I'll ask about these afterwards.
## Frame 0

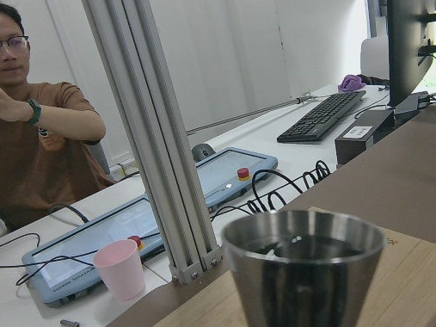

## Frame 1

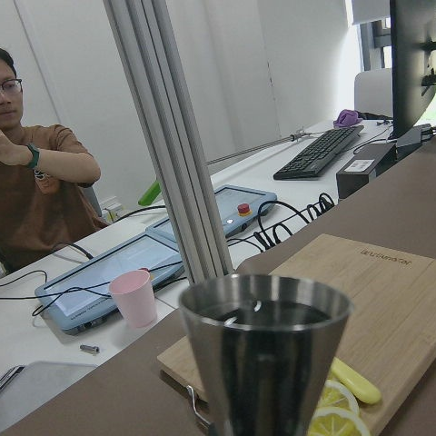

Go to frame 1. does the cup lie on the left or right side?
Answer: Left
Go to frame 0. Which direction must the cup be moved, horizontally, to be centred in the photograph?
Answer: Right
